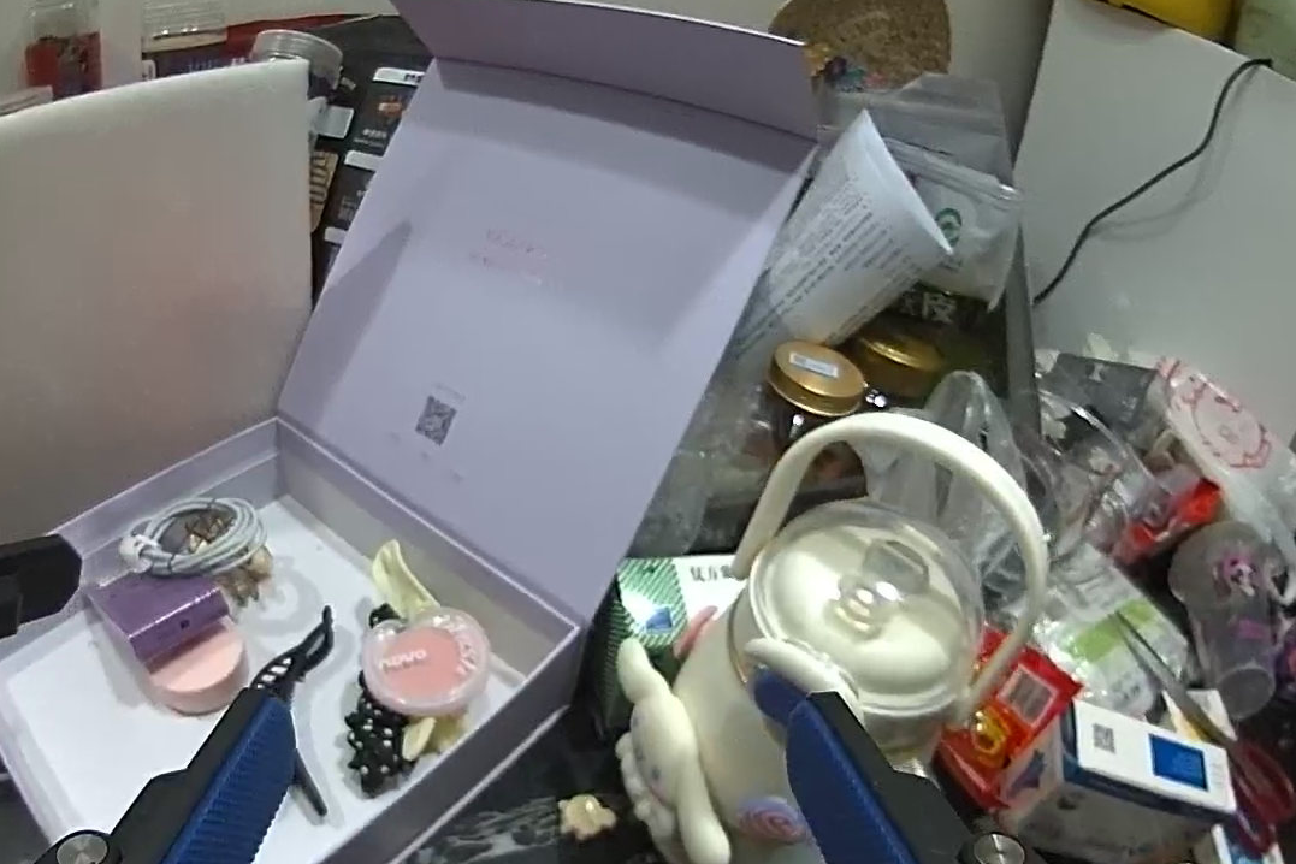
Query: I need the width of the round pink novo blush compact at <425, 667>. Use cm.
Result: It's about 5.4 centimetres across.
Query: If you measured straight from the round pink novo blush compact at <425, 667> to the box lid at <552, 254> with a ruler, what would you get? Use cm.
Result: approx 18.8 centimetres
Query: Find the distance between the box lid at <552, 254> and the camera. Use cm.
Result: It's about 31.9 centimetres away.
